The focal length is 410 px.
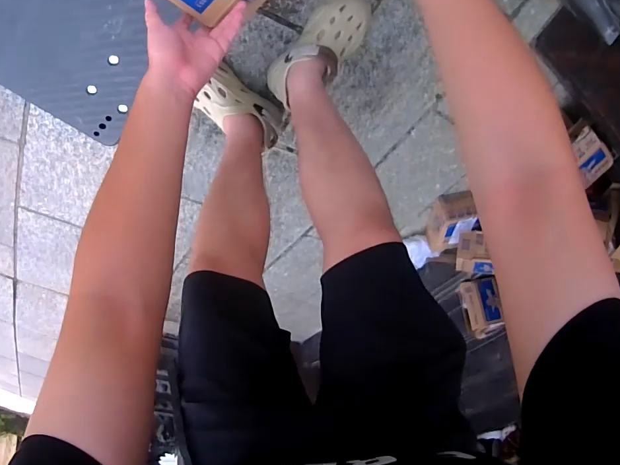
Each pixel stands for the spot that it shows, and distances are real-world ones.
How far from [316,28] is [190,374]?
64.5 centimetres

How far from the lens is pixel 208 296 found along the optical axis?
547mm

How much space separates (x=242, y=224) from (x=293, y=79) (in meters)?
0.320

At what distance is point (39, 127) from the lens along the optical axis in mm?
863

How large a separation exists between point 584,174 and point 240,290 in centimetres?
109.2

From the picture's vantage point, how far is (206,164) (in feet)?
3.451

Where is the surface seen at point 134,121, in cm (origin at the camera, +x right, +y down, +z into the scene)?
(-17.2, -10.9, 36.5)

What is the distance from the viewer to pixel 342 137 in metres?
0.668

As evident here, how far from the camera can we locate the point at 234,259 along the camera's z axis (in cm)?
59.8

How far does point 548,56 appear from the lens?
81.9cm

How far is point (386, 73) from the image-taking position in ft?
2.950

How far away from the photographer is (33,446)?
187 millimetres

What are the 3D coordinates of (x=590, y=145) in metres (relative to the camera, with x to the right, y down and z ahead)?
(0.825, -0.210, 0.954)

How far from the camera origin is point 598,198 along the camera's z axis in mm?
1092

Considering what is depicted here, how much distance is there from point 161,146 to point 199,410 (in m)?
0.338

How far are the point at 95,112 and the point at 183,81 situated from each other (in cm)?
36.2

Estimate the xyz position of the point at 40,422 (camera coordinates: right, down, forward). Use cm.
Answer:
(-17.1, 13.7, 21.0)
